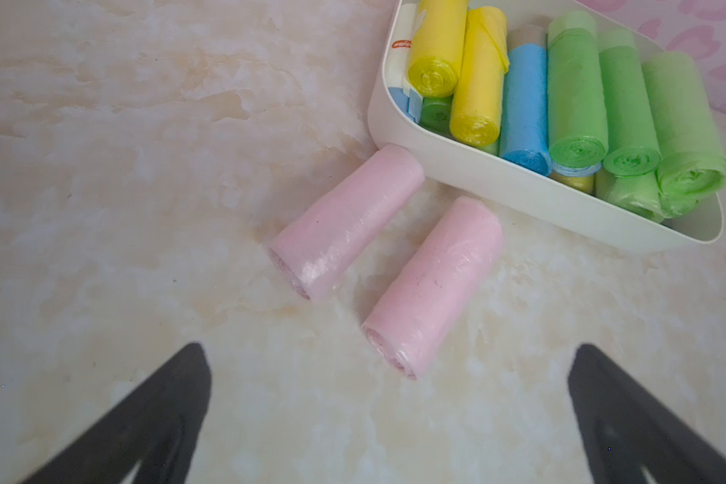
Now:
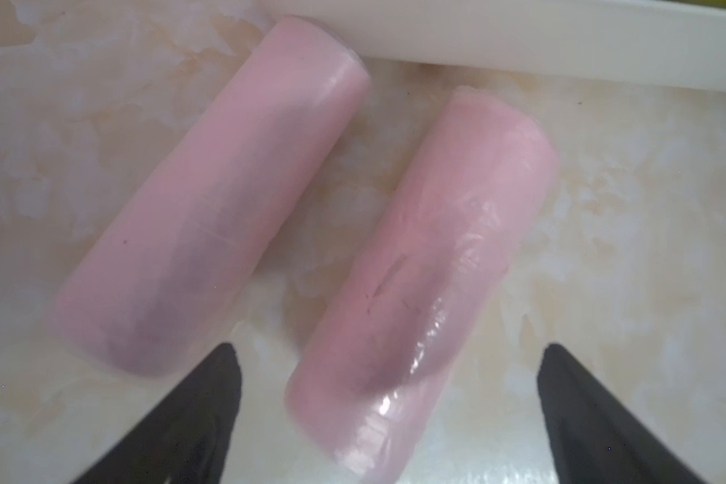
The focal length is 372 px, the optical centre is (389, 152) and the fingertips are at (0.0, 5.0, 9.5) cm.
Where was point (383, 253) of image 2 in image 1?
[424, 261]
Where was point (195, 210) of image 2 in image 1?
[346, 216]
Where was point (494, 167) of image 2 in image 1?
[478, 232]
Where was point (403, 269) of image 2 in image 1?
[434, 268]
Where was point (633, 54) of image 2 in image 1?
[539, 200]
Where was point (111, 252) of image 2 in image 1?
[307, 226]
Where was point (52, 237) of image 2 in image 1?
[238, 221]
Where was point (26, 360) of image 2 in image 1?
[211, 285]
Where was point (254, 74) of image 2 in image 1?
[375, 165]
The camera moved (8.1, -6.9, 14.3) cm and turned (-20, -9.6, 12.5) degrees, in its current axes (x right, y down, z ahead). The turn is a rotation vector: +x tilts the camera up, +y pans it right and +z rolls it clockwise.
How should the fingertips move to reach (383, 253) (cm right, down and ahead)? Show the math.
Same point in image 1: (424, 261)
Lens distortion: small
Without the rotation = (424, 261) rotated by (20, 9.6, -12.5) degrees = (495, 113)
Disparity in y = 113 - 253 = -140 px
Pixels from centre = 113 - 152 = -39 px
Depth = (focal length * move down - pixels from centre * move ahead) / disparity = (372 * (-6.9) - (-39) * 14.3) / (-140) = (-2566.8 - (-557.7)) / (-140) = -2009.1 / (-140) = 14.4 cm
Right of the camera ~ -0.2 cm
Down from the camera ~ 3.6 cm
From the fingertips = (right, down, depth) - fingertips = (-0.2, 3.6, 14.4) - (0.0, 5.0, 9.5) = (-0.2, -1.4, 4.9) cm
Is that point where the fingertips would close? no
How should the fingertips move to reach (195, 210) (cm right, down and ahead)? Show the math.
Same point in image 1: (346, 216)
Lens distortion: small
Without the rotation = (346, 216) rotated by (20, 9.6, -12.5) degrees = (409, 86)
Disparity in x = 409 - 195 = 214 px
Pixels from centre = 409 - 389 = 20 px
Depth = (focal length * move right - pixels from centre * move ahead) / disparity = (372 * 8.1 - 20 * 14.3) / 214 = (3013.2 - 286) / 214 = 2727.2 / 214 = 12.7 cm
Right of the camera ~ -6.6 cm
Down from the camera ~ 1.8 cm
From the fingertips = (right, down, depth) - fingertips = (-6.6, 1.8, 12.7) - (0.0, 5.0, 9.5) = (-6.6, -3.2, 3.2) cm
Is that point where the fingertips would close? no
